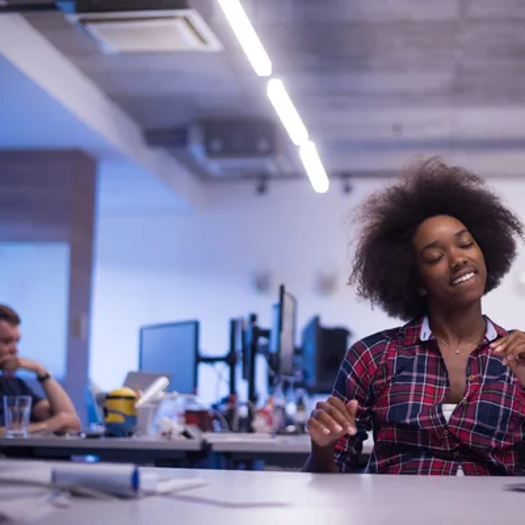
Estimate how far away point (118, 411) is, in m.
3.74
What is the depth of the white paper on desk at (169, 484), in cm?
135.3
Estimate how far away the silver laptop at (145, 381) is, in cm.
418.8
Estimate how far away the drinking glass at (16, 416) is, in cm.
358.8
